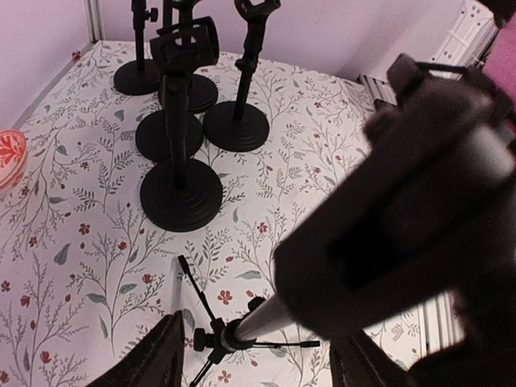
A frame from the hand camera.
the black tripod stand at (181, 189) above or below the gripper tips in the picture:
Above.
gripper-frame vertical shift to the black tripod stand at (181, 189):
Down 0.062 m.
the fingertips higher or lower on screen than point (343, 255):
Lower.
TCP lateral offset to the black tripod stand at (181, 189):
Left 0.097 m.
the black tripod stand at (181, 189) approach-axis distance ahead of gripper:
0.251 m.
